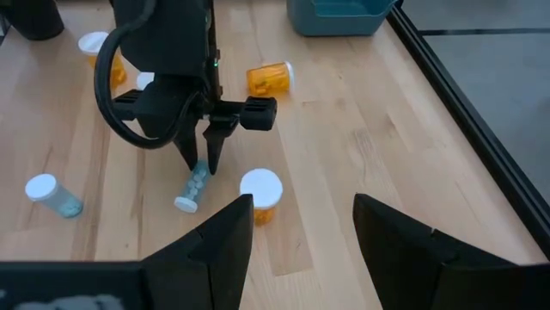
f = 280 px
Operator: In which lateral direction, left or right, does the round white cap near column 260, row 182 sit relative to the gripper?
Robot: left
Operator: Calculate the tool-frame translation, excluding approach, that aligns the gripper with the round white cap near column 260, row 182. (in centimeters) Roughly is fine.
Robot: left: 3 cm, down: 7 cm
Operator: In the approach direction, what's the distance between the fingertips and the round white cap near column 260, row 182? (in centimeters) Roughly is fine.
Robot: about 17 cm
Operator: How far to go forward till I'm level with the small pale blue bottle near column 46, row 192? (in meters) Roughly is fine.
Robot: about 0.14 m
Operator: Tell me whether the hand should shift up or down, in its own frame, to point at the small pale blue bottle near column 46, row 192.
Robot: down
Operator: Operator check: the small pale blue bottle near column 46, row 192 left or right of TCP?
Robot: left
